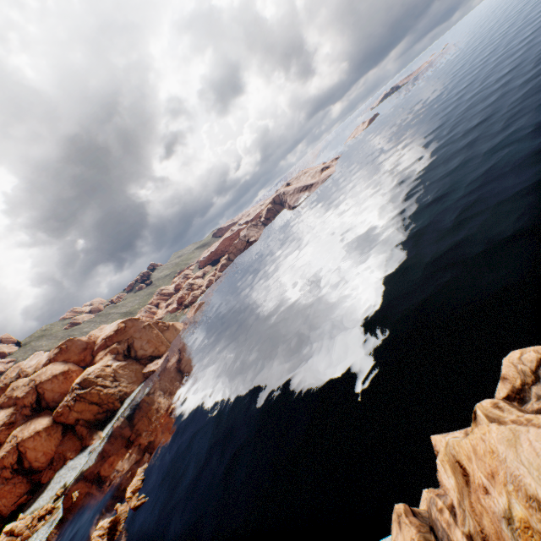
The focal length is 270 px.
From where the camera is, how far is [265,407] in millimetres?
37156

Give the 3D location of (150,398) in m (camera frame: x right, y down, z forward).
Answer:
(-32.92, 35.24, 74.44)

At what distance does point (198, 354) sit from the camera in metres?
74.3

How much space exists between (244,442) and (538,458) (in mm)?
35686

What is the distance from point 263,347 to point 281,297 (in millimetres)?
15281

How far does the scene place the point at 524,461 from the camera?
572 centimetres

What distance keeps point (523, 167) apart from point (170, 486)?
219 ft

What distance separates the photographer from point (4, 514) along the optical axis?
7450 centimetres

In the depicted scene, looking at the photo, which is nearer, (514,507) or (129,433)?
(514,507)

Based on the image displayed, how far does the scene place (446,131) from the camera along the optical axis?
6925cm

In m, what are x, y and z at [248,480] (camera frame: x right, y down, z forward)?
(-2.48, 23.26, 29.95)

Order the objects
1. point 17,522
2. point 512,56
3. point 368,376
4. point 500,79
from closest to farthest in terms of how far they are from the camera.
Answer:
point 368,376 → point 17,522 → point 500,79 → point 512,56

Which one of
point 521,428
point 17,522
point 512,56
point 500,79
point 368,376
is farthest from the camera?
point 512,56

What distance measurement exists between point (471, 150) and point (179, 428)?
75.9 meters

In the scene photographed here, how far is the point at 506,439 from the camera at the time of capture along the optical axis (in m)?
6.42

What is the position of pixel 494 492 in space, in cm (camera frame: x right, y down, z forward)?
(517, 511, 623)

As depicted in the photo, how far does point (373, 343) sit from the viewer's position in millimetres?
32188

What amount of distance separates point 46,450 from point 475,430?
366 ft

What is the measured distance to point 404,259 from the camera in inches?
1591

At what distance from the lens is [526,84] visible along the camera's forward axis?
57062mm

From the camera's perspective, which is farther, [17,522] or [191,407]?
[17,522]

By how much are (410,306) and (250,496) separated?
2728cm
